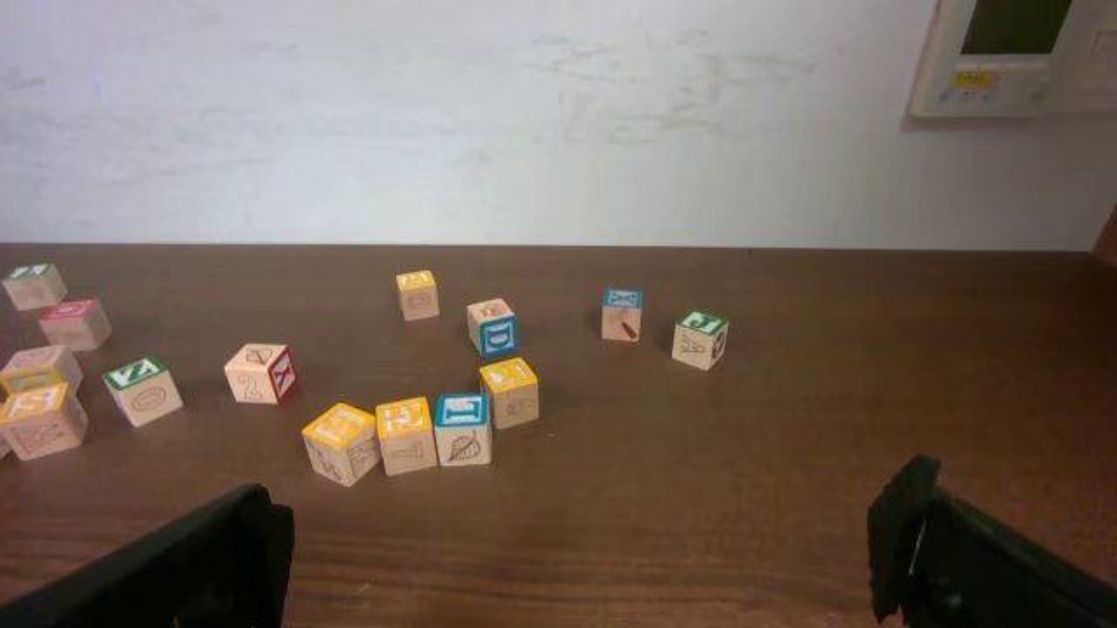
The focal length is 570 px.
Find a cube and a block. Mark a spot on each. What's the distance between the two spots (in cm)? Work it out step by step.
Cube: pixel (463, 428), depth ~ 32.4 cm
Block: pixel (339, 435), depth ~ 31.8 cm
Difference across the image ~ 6.9 cm
Depth difference = 32.4 - 31.8 = 0.6 cm
Total distance = sqrt(difference across the image**2 + depth difference**2) = sqrt(6.9**2 + 0.6**2) = 6.9 cm
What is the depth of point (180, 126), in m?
0.575
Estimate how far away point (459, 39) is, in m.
0.527
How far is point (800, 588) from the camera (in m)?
0.268
